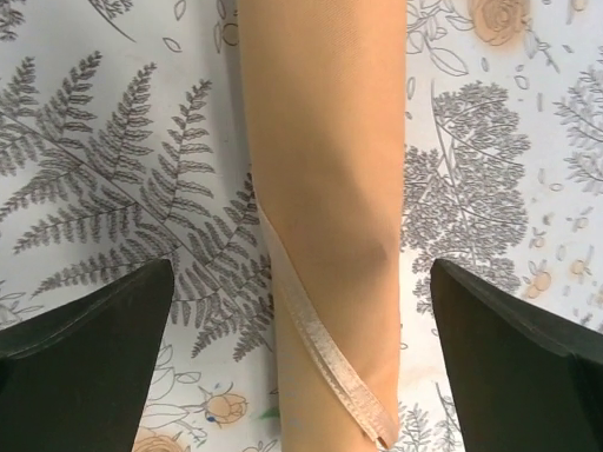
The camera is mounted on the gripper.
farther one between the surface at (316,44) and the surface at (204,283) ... The surface at (204,283)
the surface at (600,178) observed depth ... 23.9 centimeters
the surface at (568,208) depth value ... 23.9 centimeters
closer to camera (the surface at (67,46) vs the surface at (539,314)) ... The surface at (539,314)
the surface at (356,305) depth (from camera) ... 16.9 centimeters
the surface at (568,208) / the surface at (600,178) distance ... 2.4 centimeters
